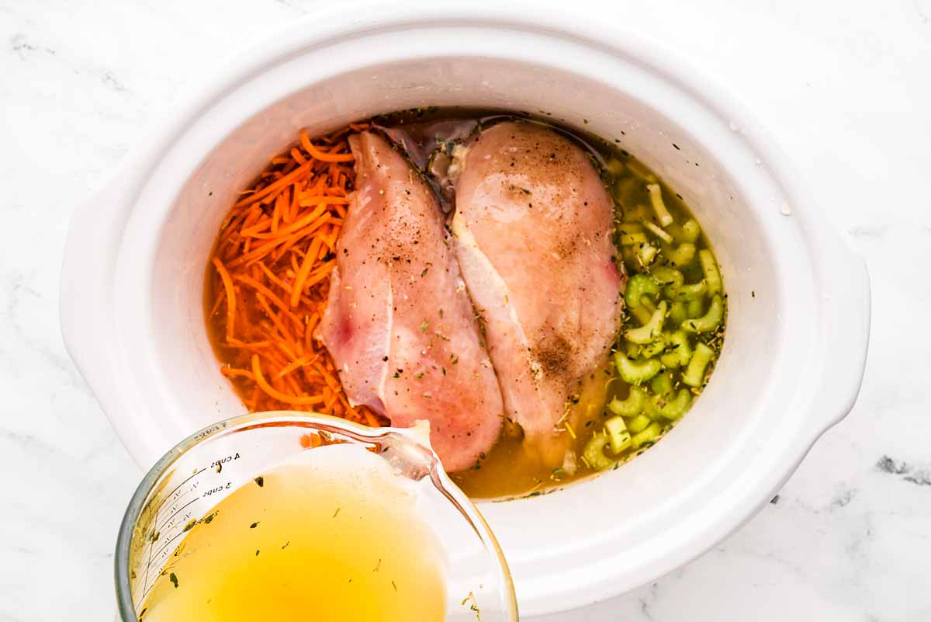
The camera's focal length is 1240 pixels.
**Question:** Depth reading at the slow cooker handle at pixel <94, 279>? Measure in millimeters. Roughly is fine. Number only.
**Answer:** 602

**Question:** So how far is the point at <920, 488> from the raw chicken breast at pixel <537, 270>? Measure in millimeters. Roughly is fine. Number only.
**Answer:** 251

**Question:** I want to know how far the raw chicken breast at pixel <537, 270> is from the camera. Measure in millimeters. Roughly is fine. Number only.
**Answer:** 674

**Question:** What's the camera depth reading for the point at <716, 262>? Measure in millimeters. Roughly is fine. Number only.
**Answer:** 693

